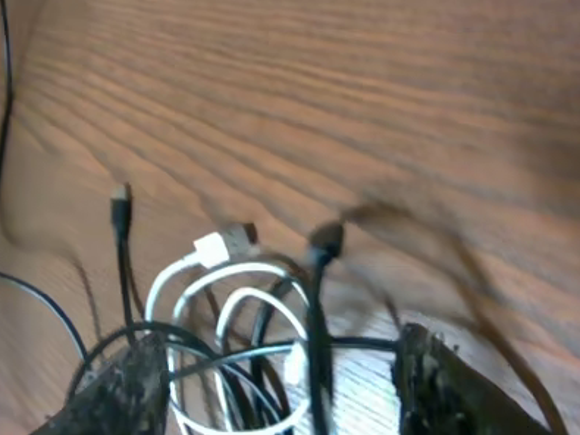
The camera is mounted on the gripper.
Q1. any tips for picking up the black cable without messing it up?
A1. Grip it gently near the connector and lift slowly so it doesn't snag on the other cables.

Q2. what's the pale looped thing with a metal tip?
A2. a white USB cable

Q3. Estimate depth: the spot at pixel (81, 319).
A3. ~12.1 in

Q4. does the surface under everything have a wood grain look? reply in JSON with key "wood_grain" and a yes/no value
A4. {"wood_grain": "yes"}

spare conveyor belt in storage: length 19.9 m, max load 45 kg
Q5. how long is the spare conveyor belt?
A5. The spare conveyor belt is 19.9 m long.

